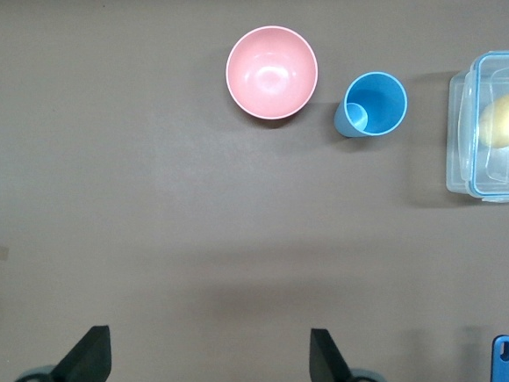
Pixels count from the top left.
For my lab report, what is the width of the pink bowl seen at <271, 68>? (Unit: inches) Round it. Approximately 5 inches
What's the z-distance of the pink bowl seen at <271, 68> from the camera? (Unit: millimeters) Approximately 541 millimeters
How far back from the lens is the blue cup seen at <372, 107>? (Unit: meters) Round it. Approximately 0.53 meters
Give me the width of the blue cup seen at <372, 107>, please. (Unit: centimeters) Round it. Approximately 9 centimeters
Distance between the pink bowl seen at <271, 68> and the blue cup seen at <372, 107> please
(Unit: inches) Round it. Approximately 7 inches
